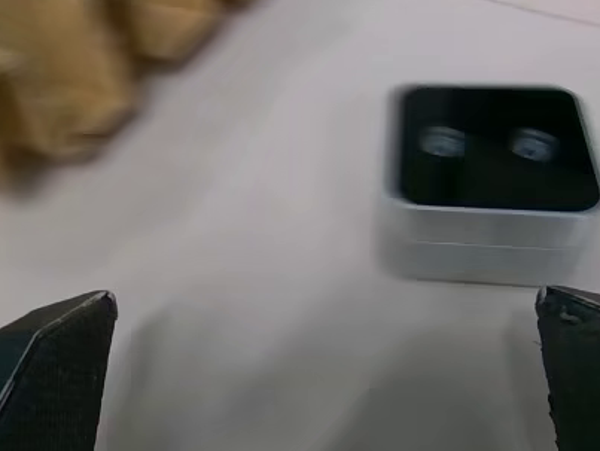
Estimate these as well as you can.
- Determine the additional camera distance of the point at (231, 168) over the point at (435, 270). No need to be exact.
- 3cm, approximately.
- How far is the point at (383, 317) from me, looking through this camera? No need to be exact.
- About 12cm.
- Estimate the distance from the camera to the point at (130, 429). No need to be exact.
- Roughly 11cm.
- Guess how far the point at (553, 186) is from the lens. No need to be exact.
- About 12cm from the camera.
